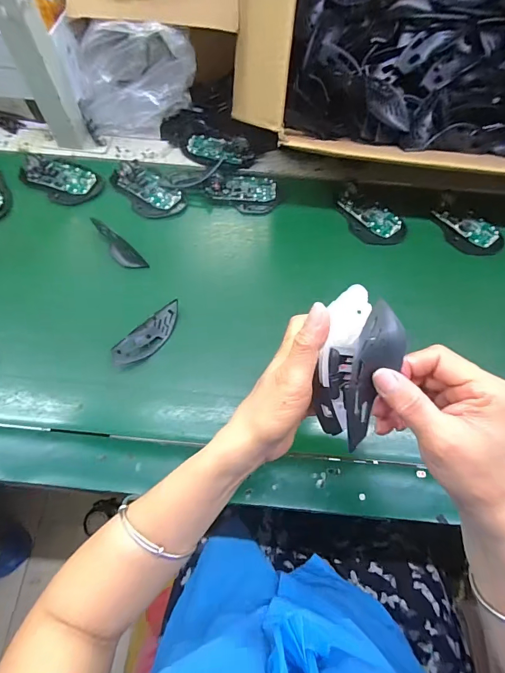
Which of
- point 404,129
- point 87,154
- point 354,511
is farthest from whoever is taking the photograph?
point 87,154

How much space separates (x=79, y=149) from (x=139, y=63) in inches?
5.85

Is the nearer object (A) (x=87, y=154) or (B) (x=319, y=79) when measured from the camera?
(B) (x=319, y=79)

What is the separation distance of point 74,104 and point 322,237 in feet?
1.314

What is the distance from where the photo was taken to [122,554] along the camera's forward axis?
0.297m

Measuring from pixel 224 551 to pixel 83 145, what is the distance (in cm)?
61.6

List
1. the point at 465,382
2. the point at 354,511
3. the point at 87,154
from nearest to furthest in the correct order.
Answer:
1. the point at 465,382
2. the point at 354,511
3. the point at 87,154

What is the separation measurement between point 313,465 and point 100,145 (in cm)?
54.6

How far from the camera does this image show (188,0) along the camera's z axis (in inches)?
19.50

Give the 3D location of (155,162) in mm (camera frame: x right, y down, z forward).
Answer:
(-142, -255, 557)

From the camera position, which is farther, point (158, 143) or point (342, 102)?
point (158, 143)

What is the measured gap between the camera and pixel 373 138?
47.4 centimetres

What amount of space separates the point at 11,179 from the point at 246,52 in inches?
14.32

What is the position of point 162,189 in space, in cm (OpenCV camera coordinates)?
(-12.6, -20.7, 53.4)

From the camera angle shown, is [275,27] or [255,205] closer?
[275,27]

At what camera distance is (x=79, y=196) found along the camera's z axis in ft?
1.742

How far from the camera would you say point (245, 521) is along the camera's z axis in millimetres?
555

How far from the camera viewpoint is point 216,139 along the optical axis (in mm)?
582

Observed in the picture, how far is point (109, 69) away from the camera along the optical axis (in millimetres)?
534

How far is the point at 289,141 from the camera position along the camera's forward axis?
44.4 cm

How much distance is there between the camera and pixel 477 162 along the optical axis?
470 millimetres

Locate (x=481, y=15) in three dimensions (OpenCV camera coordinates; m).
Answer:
(0.297, -0.416, 0.492)

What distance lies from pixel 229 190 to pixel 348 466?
0.391 m
